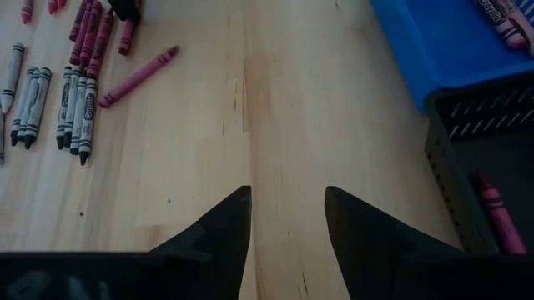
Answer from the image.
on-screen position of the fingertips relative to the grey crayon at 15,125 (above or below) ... below
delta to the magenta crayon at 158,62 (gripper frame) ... left by 0.12 meters, up by 0.05 meters, forward by 0.17 meters
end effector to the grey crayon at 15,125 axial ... 0.15 meters
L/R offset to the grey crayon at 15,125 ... left by 0.26 meters
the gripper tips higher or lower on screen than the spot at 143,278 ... higher
